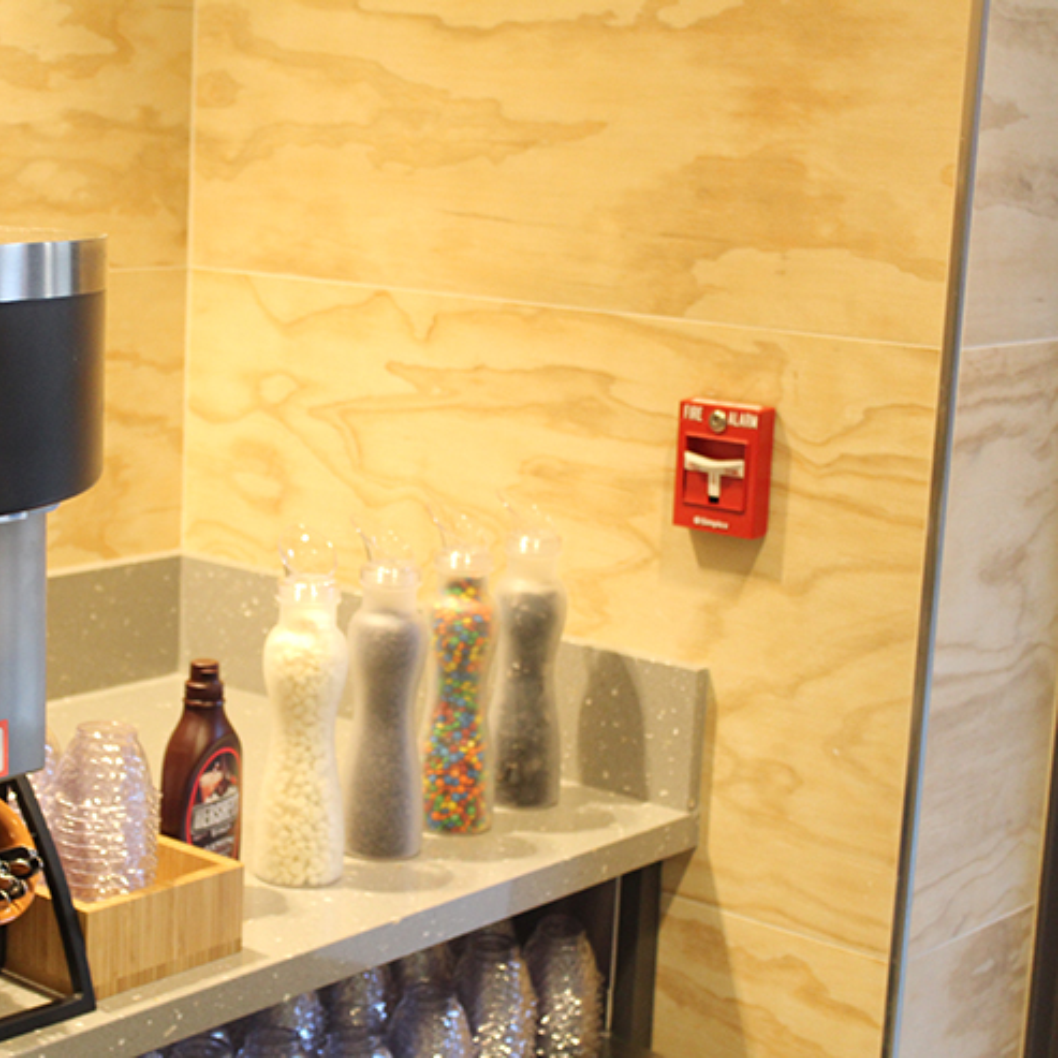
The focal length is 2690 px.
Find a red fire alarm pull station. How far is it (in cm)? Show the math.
Pixel: (724, 468)
Edge pixels: (724, 535), (726, 402)
Size in the image = √((726 − 724)² + (535 − 402)²) = 133 px
Actual size ≈ 12.6 cm
Distance from the camera = focal length × actual size / size in the image = 2690 × 12.6 / 133 = 254.8 cm
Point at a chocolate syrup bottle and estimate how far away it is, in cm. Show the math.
Pixel: (202, 769)
Edge pixels: (202, 659), (204, 848)
Size in the image = √((204 − 202)² + (848 − 659)²) = 189 px
Actual size ≈ 16.5 cm
Distance from the camera = focal length × actual size / size in the image = 2690 × 16.5 / 189 = 234.8 cm
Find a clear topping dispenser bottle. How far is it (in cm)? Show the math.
Pixel: (301, 724)
Edge pixels: (297, 883), (310, 531)
Size in the image = √((310 − 297)² + (883 − 531)²) = 352 px
Actual size ≈ 31.5 cm
Distance from the camera = focal length × actual size / size in the image = 2690 × 31.5 / 352 = 240.7 cm
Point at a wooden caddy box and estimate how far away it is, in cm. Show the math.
Pixel: (140, 926)
Edge pixels: (5, 968), (241, 893)
Size in the image = √((241 − 5)² + (968 − 893)²) = 248 px
Actual size ≈ 20.3 cm
Distance from the camera = focal length × actual size / size in the image = 2690 × 20.3 / 248 = 220.2 cm
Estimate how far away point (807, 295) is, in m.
2.496
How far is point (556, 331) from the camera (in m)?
2.690
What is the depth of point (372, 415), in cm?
287.0
